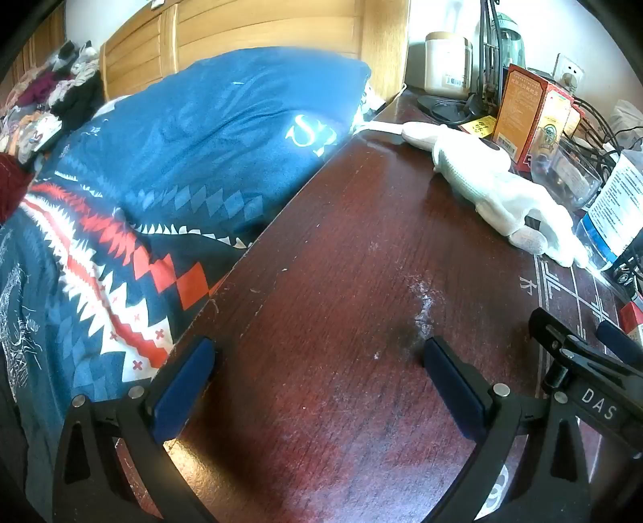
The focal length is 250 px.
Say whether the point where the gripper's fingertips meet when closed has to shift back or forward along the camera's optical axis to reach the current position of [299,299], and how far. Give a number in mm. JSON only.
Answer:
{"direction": "back", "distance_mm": 38}

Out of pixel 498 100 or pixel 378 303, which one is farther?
pixel 498 100

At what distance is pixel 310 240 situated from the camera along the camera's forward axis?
108mm

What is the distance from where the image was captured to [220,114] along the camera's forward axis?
15.3 cm

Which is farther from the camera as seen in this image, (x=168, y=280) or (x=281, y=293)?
(x=168, y=280)

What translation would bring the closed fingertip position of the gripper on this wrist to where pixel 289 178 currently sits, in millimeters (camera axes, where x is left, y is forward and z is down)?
(20, 24, -94)

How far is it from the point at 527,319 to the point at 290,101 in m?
0.201

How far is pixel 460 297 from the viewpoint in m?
0.089

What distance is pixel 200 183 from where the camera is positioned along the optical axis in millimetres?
158

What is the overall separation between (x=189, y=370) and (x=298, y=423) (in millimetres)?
38

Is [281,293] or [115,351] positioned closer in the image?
[281,293]

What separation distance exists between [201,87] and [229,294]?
0.188m

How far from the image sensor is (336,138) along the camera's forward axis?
0.543ft

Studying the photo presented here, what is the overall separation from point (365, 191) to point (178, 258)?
15.9 cm

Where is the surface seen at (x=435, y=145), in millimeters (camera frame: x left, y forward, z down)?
(-62, 110, -66)

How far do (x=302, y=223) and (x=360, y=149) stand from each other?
8.0 centimetres

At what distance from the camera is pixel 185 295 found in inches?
7.02

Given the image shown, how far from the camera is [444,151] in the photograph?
10.7cm

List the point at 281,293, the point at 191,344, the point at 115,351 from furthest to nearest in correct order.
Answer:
the point at 115,351
the point at 281,293
the point at 191,344

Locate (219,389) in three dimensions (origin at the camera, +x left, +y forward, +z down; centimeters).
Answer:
(3.5, 7.4, 4.2)

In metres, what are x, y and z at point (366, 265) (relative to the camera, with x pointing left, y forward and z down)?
(-0.019, 0.100, -0.001)

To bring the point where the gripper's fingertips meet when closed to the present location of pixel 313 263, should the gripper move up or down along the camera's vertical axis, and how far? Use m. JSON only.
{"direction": "up", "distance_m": 0.037}

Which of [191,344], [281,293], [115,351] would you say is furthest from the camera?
[115,351]

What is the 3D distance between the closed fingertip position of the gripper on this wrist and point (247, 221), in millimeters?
86

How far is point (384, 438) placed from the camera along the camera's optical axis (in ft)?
0.207

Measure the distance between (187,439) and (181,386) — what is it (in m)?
0.024

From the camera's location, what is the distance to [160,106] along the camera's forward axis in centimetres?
15.1
